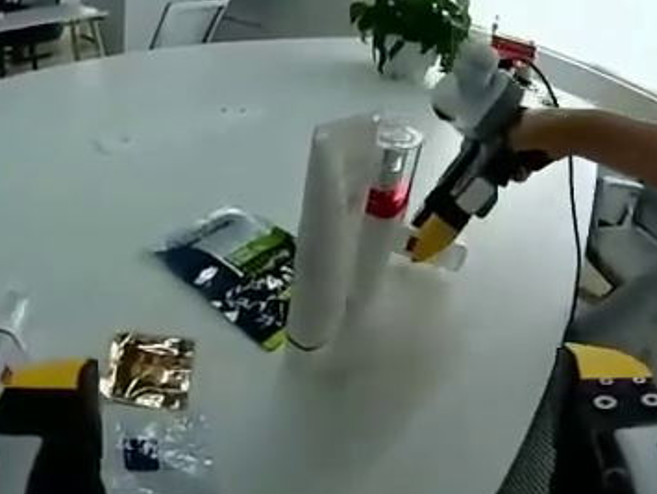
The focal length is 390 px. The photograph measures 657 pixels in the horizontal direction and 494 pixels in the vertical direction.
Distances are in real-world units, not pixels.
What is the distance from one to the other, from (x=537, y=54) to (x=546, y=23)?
227 millimetres

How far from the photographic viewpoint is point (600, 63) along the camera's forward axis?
1.733 m

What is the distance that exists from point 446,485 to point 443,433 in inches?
1.62

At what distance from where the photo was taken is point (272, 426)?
0.240 metres

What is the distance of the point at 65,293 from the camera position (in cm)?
28.2

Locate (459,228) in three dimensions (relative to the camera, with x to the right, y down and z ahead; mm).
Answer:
(117, -14, 335)

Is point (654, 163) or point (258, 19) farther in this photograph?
point (258, 19)

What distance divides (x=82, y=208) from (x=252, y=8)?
328.1cm

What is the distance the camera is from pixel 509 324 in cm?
33.9

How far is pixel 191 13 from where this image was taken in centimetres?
110.4

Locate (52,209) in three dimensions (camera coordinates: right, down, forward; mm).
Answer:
(-308, -27, 358)

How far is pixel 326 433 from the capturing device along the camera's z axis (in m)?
0.241

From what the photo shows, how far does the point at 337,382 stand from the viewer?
27.5cm

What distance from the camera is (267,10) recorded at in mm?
2876

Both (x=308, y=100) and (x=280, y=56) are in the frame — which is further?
(x=280, y=56)

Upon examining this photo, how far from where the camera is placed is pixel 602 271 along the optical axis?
3.706ft

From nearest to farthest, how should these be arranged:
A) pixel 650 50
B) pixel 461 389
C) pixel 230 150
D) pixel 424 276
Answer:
pixel 461 389
pixel 424 276
pixel 230 150
pixel 650 50

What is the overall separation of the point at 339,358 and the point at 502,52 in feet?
5.289

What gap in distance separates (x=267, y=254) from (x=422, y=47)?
2.775 feet

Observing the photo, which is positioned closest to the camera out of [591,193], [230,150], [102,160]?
[102,160]

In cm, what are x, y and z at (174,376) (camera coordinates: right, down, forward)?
(-10.7, 9.5, 25.2)

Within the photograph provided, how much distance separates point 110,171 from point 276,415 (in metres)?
0.371
